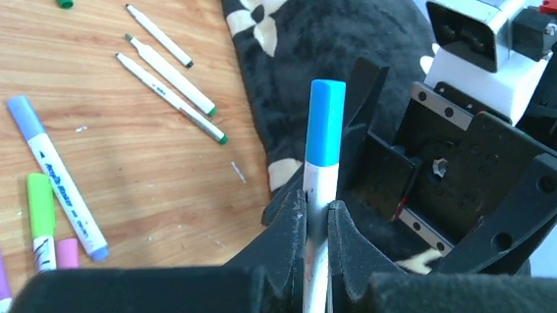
**Question:** Given the green pen cap at <37, 182> and the blue cap at <324, 135>, return the one closer to the camera. Tell me briefly.
**Answer:** Looks like the blue cap.

**Question:** Any idea how wide the blue cap at <324, 135> is? Tell me briefly.
**Answer:** Something like 0.012 meters.

**Question:** How long would the blue cap at <324, 135> be if I held it up to a ruler? Tell me briefly.
**Answer:** Roughly 0.030 meters at its longest.

